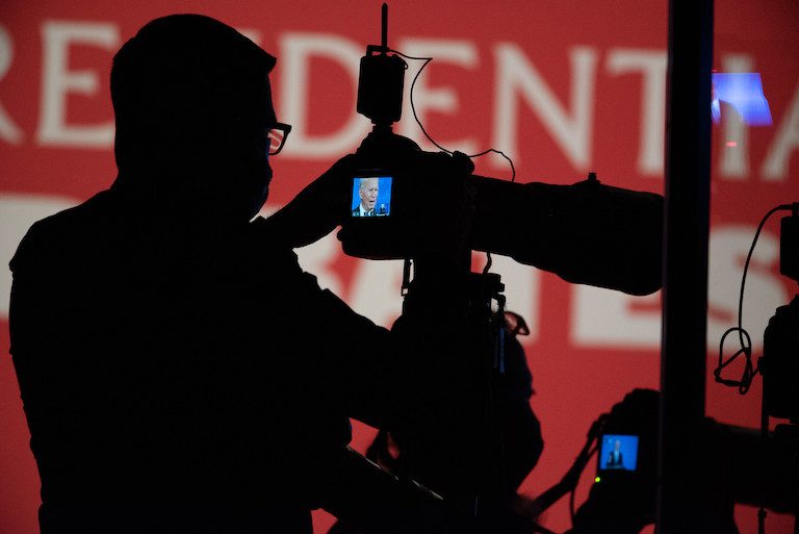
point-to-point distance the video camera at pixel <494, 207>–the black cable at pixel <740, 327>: 0.41 m
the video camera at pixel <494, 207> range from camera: 1.27 m
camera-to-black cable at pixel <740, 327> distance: 1.43 m
